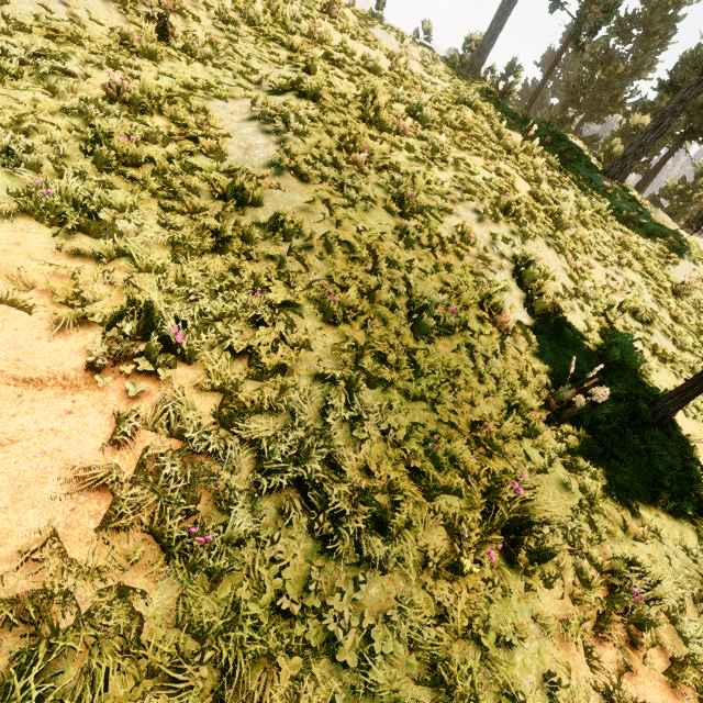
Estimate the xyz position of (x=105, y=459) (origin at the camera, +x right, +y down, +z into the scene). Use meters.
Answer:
(-1.61, 0.71, 2.30)

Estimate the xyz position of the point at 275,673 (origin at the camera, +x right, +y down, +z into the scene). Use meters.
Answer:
(-0.42, 1.77, 1.93)

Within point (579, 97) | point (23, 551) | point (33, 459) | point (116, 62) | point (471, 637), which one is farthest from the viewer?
point (579, 97)

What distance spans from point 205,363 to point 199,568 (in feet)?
4.89

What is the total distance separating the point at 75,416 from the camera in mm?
2385

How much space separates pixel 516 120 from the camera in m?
15.5

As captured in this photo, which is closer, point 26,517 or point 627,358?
point 26,517

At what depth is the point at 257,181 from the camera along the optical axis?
14.6 ft

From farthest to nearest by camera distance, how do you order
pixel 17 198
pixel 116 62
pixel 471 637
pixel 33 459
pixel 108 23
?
pixel 108 23, pixel 116 62, pixel 17 198, pixel 471 637, pixel 33 459

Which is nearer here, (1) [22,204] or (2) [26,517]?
(2) [26,517]

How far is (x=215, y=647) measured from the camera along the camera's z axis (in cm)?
190

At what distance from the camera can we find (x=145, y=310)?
2.81 meters

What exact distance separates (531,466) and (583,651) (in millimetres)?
1388

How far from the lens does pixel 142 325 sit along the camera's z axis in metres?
2.84

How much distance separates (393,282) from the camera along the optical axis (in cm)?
431

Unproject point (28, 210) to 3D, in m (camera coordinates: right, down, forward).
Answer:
(-2.94, -1.28, 3.20)

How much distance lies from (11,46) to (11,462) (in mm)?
5542

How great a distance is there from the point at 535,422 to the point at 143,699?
3883mm

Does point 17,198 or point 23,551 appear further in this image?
point 17,198

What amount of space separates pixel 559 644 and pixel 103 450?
3533 millimetres

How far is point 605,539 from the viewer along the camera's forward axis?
3332mm

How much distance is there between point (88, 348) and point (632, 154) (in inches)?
835

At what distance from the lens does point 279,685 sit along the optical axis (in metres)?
1.88
